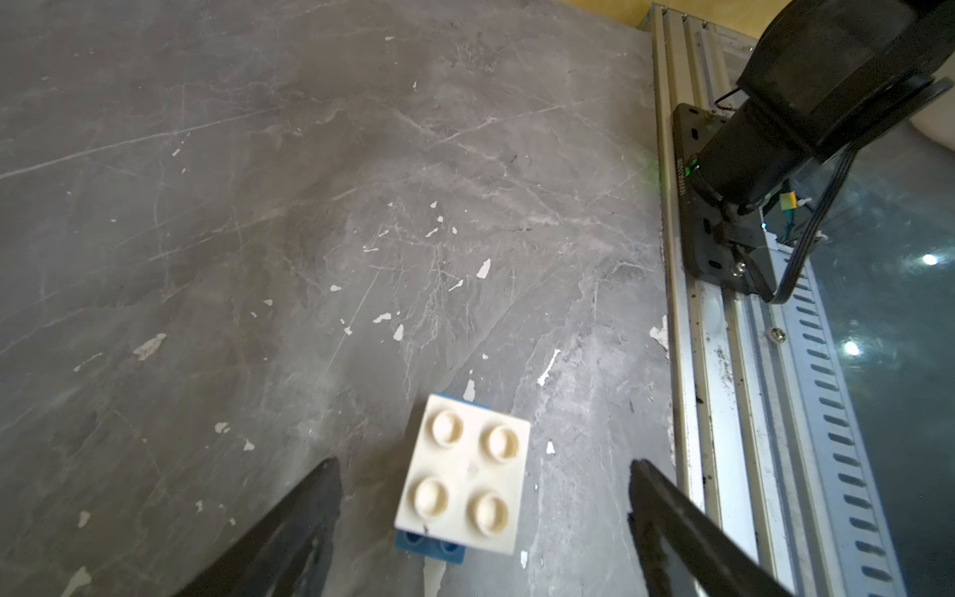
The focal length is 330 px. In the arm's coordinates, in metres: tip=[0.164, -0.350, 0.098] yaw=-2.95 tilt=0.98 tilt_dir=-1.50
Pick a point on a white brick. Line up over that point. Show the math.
White brick: pixel (467, 491)
Where the gripper would land: (480, 478)
Gap right in the image ≈ -0.005 m
Gap up in the image ≈ -0.003 m
Image right, in the arm's axes = (cos(yaw), sin(yaw)) = (cos(-2.95), sin(-2.95)) = (-0.982, -0.190)
Image up, in the arm's axes = (-sin(yaw), cos(yaw)) = (0.190, -0.982)
Move = gap right × image right + gap up × image up = -0.005 × (-0.982, -0.190) + (-0.003) × (0.190, -0.982) = (0.004, 0.004) m
Target = tip + move = (0.164, -0.350) + (0.004, 0.004) = (0.168, -0.346) m
Length of the move = √(0.004² + 0.004²) = 0.006 m
Lined up before the move (within 0.02 m)? 0.006 < 0.02, so yes
